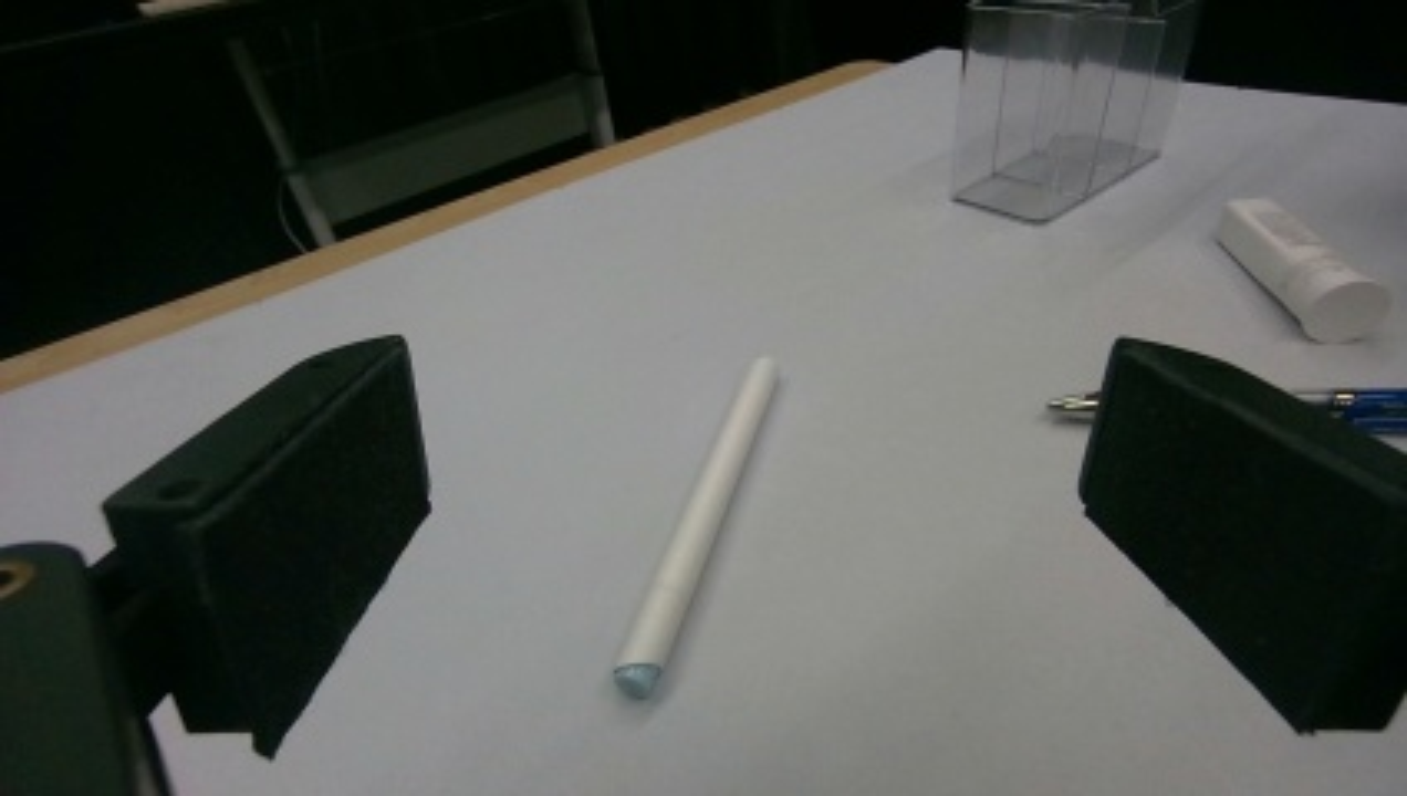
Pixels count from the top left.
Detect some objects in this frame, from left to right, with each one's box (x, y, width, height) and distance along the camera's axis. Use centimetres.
- white pen: [614, 358, 166, 342]; 20.1 cm
- clear plastic container: [952, 0, 249, 222]; 35.2 cm
- blue pen: [1049, 388, 358, 46]; 23.7 cm
- white plastic bottle: [1218, 199, 172, 143]; 26.6 cm

